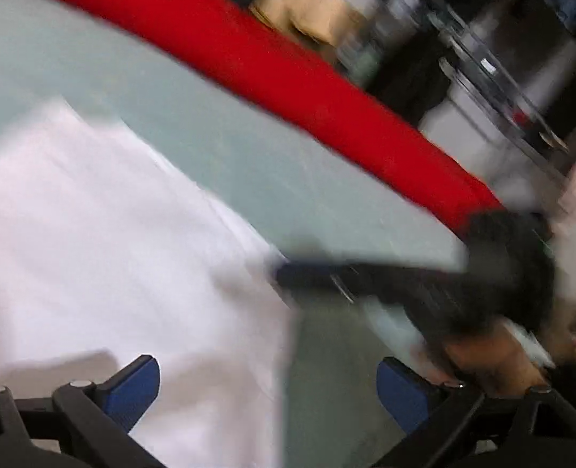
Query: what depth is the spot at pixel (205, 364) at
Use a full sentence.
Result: The scene depth at the spot at pixel (205, 364) is 7.9 inches.
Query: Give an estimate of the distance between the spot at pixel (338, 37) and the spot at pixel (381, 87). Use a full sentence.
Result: The actual distance between the spot at pixel (338, 37) and the spot at pixel (381, 87) is close to 12.8 inches.
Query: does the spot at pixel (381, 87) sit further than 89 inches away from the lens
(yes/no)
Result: no
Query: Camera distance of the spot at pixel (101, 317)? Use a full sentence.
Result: The spot at pixel (101, 317) is at a depth of 7.0 inches.
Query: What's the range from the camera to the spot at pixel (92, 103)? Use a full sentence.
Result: Seen from the camera, the spot at pixel (92, 103) lies at a depth of 14.2 inches.
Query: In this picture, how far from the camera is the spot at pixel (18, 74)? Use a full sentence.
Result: The camera sees the spot at pixel (18, 74) at a depth of 12.3 inches.
